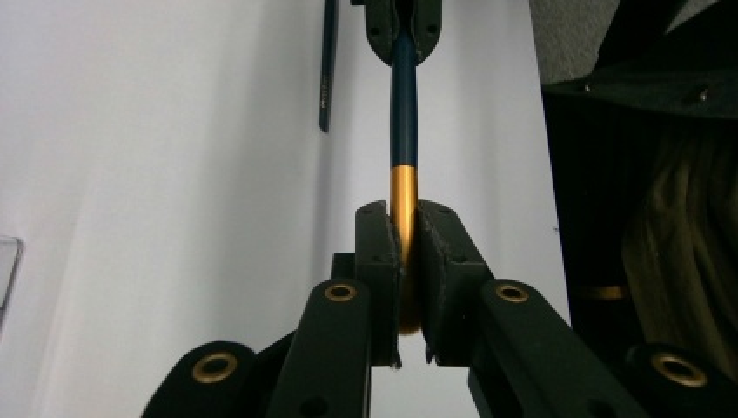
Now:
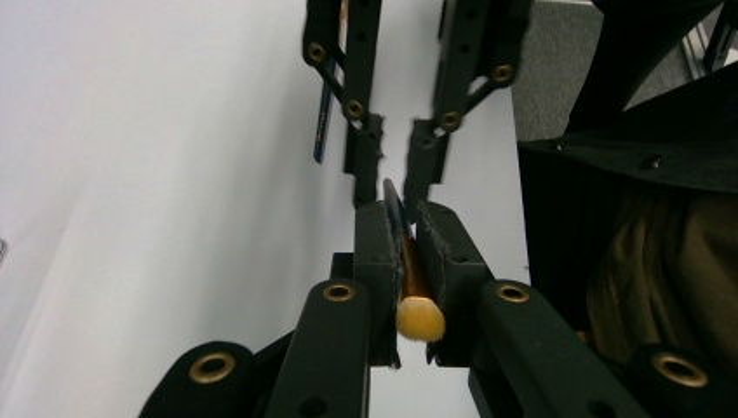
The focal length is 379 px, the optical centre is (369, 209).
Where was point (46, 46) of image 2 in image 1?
[29, 31]
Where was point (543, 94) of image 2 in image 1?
[567, 28]
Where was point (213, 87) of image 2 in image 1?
[205, 59]
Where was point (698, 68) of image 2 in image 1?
out of view
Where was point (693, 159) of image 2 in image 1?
out of view
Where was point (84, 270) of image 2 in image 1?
[99, 263]
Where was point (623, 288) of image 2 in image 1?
[664, 239]
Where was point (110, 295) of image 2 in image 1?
[127, 286]
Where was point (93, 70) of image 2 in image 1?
[80, 53]
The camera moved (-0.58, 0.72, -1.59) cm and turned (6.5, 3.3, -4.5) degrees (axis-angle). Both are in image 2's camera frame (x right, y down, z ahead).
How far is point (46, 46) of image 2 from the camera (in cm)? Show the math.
Same point in image 1: (29, 31)
Lens distortion: small
With the camera's turn undone = (29, 31) rotated by (-6.5, -3.3, 4.5) degrees = (20, 47)
Parallax in x = 20 − 46 = -26 px
Pixels from centre = 20 − 369 = -349 px
Depth = (focal length × move right − pixels from centre × move ahead) ÷ parallax = (379 × (-0.58) − (-349) × (-1.59)) ÷ (-26) = (-219.82 − 554.91) ÷ (-26) = -774.73 ÷ (-26) = 29.8 cm
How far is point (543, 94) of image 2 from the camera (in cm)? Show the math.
Same point in image 1: (567, 28)
Lens distortion: small
With the camera's turn undone = (567, 28) rotated by (-6.5, -3.3, 4.5) degrees = (543, 96)
Parallax in y = 96 − 94 = 2 px, too small to triangulate
Estimated depth ≈ 114.6 cm
